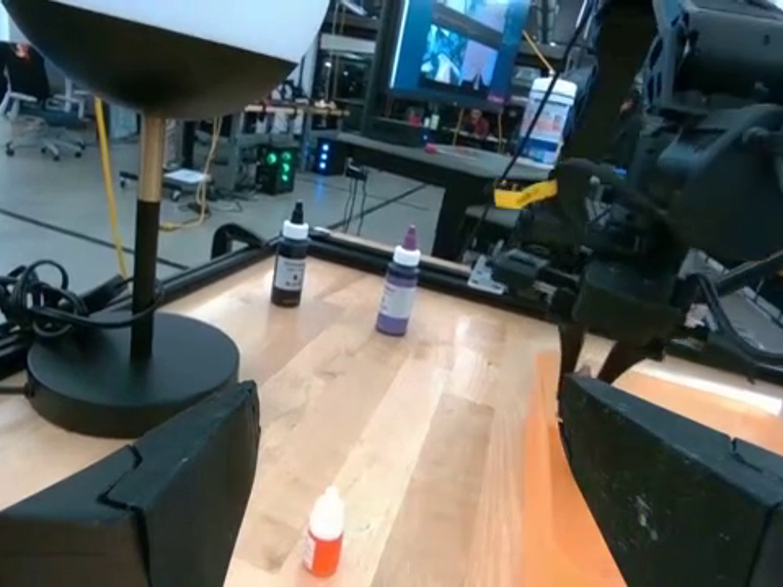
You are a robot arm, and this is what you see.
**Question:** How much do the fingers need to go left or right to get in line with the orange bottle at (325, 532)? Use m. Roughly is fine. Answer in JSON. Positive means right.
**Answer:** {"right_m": -0.03}

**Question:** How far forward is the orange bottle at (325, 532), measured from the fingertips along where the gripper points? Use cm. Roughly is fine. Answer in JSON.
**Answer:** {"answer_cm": 12}

